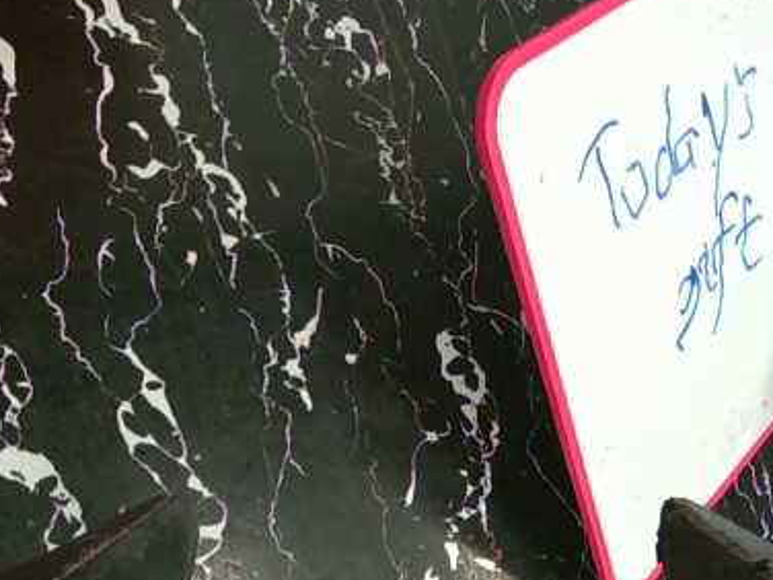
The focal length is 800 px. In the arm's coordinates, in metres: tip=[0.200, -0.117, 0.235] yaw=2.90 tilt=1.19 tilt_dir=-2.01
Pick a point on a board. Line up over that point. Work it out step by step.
Board: at (685, 140)
Where the gripper would land: (195, 577)
Gap right in the picture ~ 0.173 m
Gap up in the picture ~ 0.189 m
Picture right, in the arm's axes = (cos(yaw), sin(yaw)) = (cos(2.90), sin(2.90)) = (-0.971, 0.239)
Picture up, in the arm's axes = (-sin(yaw), cos(yaw)) = (-0.239, -0.971)
Move = gap right * picture right + gap up * picture up = 0.173 * (-0.971, 0.239) + 0.189 * (-0.239, -0.971) = (-0.213, -0.142) m
Goal = tip + move = (0.200, -0.117) + (-0.213, -0.142) = (-0.013, -0.259) m
Distance to move = sqrt((-0.213)**2 + (-0.142)**2) = 0.256 m
Lined up before moving (within 0.02 m)? 0.256 >= 0.02, so no
